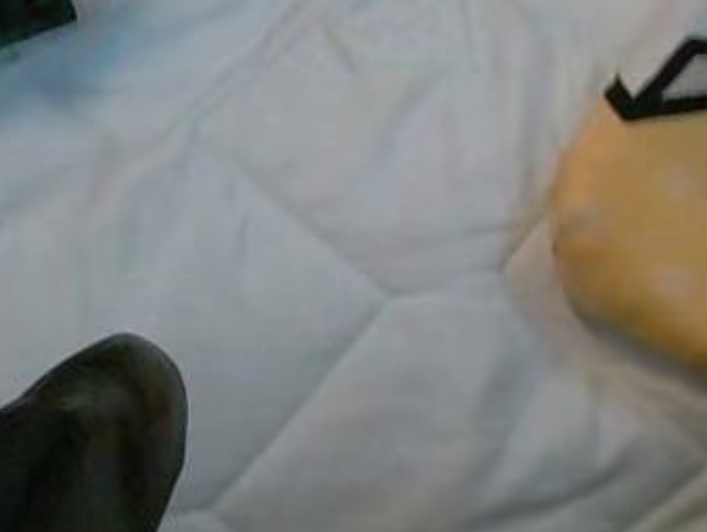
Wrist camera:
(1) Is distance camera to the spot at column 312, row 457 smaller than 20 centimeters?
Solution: no
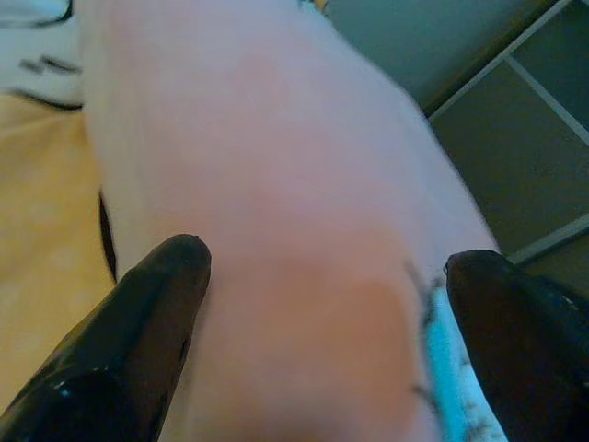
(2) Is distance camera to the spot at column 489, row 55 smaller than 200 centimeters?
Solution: yes
